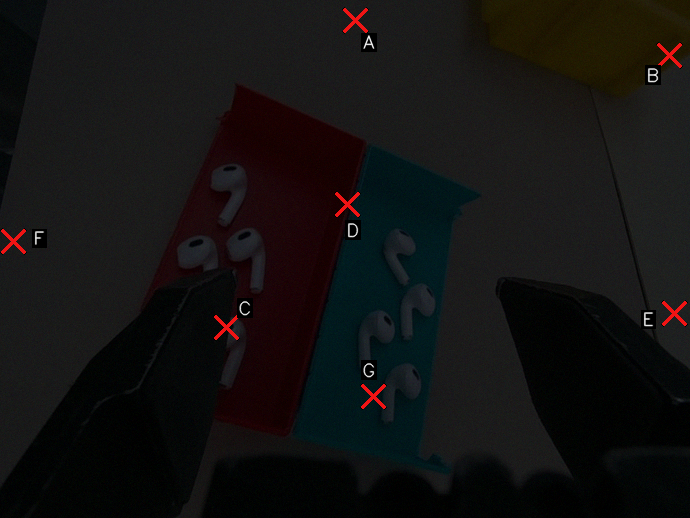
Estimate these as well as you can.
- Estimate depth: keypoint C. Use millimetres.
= 96
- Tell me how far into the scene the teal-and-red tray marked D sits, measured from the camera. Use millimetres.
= 211
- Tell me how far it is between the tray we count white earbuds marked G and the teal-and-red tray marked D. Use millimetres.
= 96
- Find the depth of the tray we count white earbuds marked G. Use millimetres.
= 213
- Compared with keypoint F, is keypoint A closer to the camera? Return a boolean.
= false
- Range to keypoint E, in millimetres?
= 308
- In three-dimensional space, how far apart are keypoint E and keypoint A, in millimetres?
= 305
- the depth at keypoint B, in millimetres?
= 314
